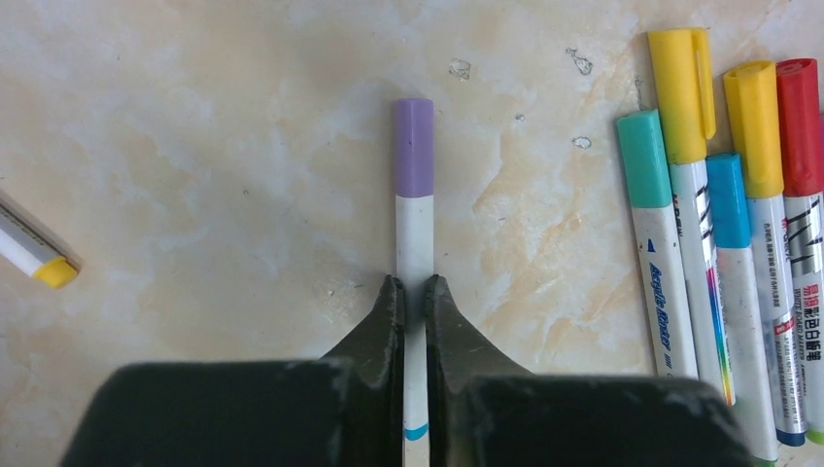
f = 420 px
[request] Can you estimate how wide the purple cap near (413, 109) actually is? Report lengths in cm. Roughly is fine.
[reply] 1 cm.
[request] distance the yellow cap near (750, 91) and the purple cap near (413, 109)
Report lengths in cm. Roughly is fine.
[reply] 10 cm.
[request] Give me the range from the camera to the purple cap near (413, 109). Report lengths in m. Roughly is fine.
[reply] 0.13 m.
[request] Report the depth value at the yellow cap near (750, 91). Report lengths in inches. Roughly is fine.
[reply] 5 in.
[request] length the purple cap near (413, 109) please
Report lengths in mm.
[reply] 29 mm.
